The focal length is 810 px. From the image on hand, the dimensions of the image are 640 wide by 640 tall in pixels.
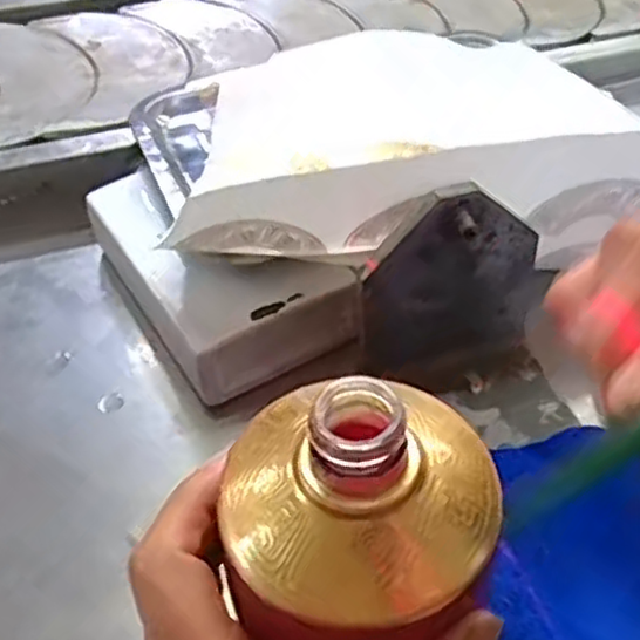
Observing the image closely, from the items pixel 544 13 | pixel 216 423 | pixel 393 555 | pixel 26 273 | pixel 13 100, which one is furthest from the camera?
pixel 544 13

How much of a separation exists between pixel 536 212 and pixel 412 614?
0.867ft

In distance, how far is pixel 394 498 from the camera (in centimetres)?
21.1

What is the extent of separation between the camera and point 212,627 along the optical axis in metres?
0.22

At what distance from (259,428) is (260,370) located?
0.22 m

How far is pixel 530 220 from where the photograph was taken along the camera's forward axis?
0.42 metres

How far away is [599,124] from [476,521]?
0.48 meters

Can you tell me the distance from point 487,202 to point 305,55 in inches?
11.61

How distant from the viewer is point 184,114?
0.56 metres

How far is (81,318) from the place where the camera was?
0.51m

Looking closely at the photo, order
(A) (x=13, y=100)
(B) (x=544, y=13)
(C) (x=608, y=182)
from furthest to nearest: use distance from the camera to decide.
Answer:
(B) (x=544, y=13)
(A) (x=13, y=100)
(C) (x=608, y=182)

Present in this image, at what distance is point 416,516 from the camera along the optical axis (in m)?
0.21

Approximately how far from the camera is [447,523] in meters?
0.22

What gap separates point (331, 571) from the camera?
211 mm

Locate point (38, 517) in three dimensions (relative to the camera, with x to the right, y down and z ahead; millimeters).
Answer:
(-141, 99, 422)

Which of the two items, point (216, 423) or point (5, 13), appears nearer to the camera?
point (216, 423)

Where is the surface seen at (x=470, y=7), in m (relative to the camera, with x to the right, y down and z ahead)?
(0.138, -0.283, 0.723)

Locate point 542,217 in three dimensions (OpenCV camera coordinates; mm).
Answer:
(118, -54, 421)

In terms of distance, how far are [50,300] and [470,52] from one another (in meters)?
0.37

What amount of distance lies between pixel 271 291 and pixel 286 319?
0.061ft

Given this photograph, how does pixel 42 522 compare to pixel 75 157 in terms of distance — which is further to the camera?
pixel 75 157

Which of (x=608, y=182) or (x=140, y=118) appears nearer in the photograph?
(x=608, y=182)

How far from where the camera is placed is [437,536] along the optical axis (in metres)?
0.21
